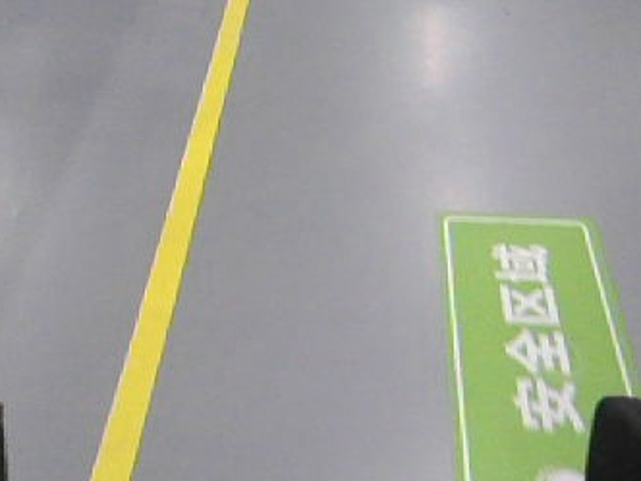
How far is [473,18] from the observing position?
8.079ft

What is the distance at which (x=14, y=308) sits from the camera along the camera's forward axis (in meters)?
1.583

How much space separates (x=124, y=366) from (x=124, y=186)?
0.485 m

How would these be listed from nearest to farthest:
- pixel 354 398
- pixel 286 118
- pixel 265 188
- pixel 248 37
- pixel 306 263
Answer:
pixel 354 398 → pixel 306 263 → pixel 265 188 → pixel 286 118 → pixel 248 37

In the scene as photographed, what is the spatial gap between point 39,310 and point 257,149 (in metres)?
0.596

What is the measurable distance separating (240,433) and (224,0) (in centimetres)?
146.1

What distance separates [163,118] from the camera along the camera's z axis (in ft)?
6.734

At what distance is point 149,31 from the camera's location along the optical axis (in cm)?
237.1

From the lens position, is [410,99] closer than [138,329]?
No

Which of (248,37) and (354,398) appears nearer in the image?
(354,398)

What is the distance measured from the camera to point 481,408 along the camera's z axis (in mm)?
1439

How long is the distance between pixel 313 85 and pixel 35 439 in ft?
3.610

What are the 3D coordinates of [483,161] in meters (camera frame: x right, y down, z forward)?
(0.333, -0.162, 1.955)

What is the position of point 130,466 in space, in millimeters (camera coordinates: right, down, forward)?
(-267, 317, 1335)

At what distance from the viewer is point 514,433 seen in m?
1.402

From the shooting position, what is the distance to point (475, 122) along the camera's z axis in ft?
6.800

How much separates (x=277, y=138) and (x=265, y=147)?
0.153 feet

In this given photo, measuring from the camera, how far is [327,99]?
212.9cm

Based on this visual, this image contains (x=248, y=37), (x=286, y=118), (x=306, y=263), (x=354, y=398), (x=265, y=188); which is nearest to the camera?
(x=354, y=398)

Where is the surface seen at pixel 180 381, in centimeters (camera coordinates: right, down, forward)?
(-21.5, 21.7, 146.2)

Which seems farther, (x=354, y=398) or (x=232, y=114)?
(x=232, y=114)

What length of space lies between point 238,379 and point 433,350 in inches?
12.40

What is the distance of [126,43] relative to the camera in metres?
2.323
